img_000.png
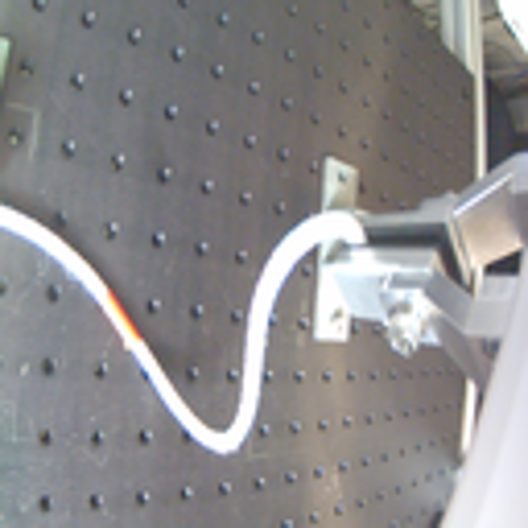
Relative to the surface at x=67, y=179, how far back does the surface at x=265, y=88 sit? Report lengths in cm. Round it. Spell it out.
six centimetres
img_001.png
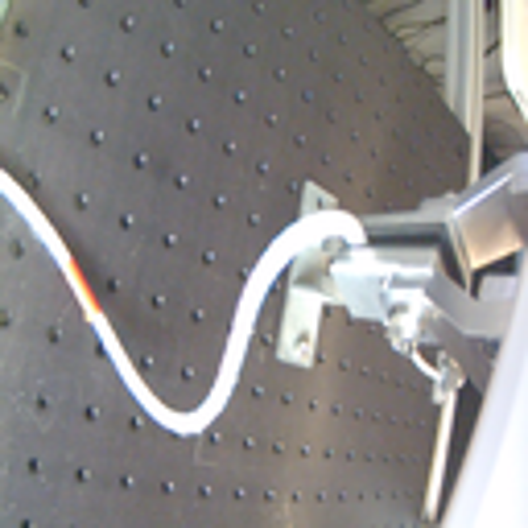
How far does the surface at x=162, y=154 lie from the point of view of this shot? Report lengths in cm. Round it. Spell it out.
twenty-two centimetres
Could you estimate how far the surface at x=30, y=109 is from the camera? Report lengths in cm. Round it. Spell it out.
eighteen centimetres
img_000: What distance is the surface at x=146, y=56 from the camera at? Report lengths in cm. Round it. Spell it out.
twenty centimetres
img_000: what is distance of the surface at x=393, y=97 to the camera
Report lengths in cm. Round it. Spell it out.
thirty-two centimetres
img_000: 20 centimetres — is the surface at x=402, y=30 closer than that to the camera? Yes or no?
no
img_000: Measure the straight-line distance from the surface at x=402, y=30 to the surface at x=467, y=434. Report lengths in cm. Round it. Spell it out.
twenty-nine centimetres
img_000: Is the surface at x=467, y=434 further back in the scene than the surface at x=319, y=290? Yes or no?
yes
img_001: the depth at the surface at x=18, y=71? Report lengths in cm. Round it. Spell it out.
eighteen centimetres
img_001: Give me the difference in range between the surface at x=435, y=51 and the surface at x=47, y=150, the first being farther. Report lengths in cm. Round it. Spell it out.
one hundred seven centimetres
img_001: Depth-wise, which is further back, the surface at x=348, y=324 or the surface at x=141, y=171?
the surface at x=348, y=324
